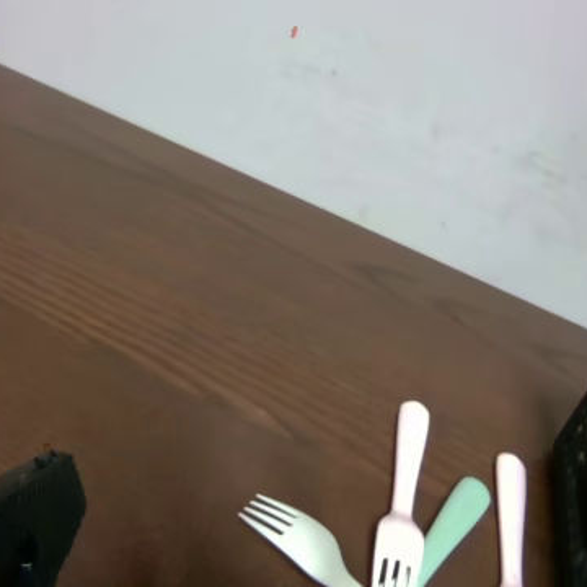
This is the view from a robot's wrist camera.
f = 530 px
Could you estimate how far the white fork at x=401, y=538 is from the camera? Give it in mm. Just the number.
300
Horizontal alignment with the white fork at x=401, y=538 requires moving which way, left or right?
right
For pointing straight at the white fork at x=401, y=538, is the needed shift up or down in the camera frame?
down
